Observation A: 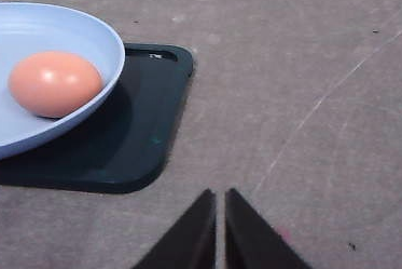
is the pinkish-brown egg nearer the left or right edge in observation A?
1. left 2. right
1.

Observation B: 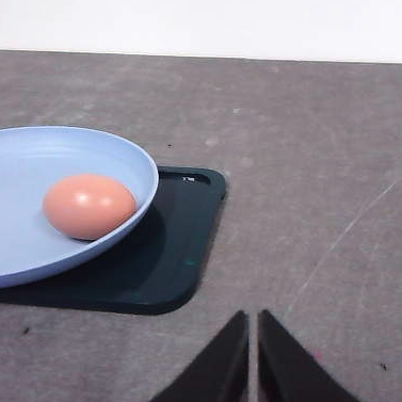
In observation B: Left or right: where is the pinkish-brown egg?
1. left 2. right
1.

